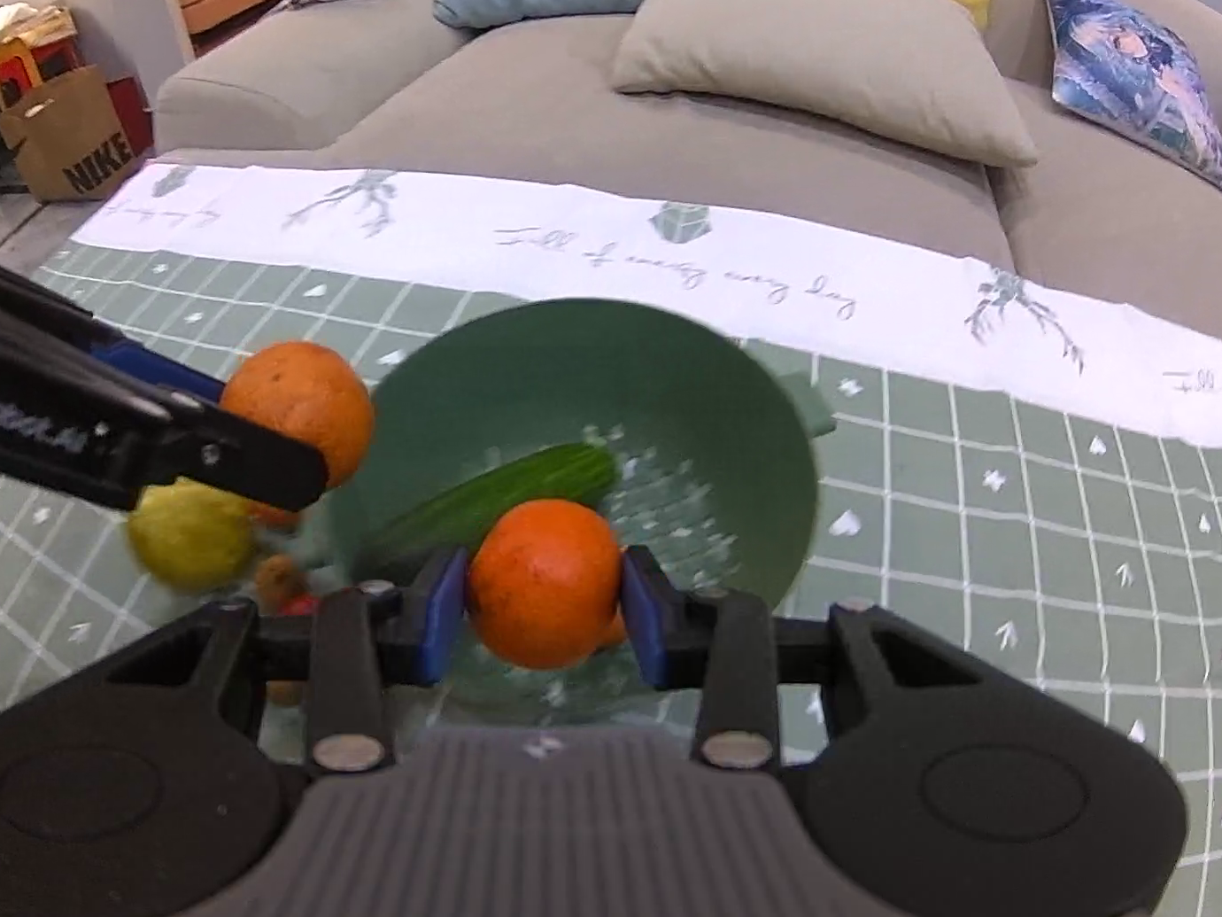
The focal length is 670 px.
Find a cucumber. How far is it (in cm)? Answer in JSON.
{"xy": [580, 472], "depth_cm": 30.3}
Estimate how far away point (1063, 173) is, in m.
0.540
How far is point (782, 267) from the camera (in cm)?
45.6
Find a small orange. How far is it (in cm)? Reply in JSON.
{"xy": [541, 588], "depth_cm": 13.0}
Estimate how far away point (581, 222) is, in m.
0.508
